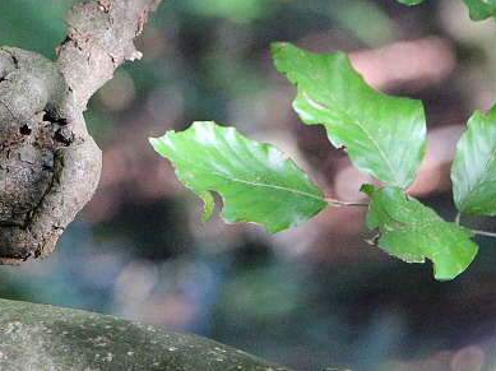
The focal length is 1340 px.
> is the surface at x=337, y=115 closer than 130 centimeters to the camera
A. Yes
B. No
A
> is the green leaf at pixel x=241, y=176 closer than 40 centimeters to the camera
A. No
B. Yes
A
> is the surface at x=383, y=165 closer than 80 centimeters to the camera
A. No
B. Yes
B
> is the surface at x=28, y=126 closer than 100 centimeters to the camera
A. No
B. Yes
B
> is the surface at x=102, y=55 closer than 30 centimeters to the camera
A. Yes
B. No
B
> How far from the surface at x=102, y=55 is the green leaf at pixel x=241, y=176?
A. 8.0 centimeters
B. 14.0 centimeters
A
